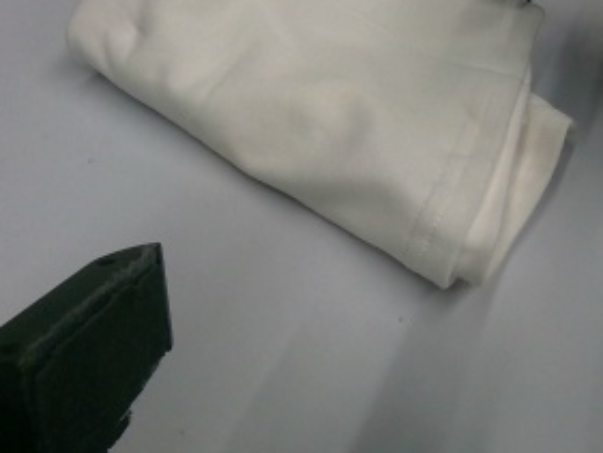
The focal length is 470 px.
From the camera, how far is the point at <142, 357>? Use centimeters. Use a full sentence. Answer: From where the picture was taken, the point at <142, 357> is about 8.2 cm away.
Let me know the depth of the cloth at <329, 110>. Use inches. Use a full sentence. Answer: In camera coordinates, the cloth at <329, 110> has a depth of 6.7 in.
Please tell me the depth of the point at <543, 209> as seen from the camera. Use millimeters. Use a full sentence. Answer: From where the picture was taken, the point at <543, 209> is about 184 mm away.
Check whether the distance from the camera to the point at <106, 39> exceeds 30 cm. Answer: no
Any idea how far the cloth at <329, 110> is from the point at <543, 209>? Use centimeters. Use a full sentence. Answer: The vector from the cloth at <329, 110> to the point at <543, 209> has a length of 9.8 cm.
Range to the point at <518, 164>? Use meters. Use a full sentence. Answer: In camera coordinates, the point at <518, 164> has a depth of 0.179 m.
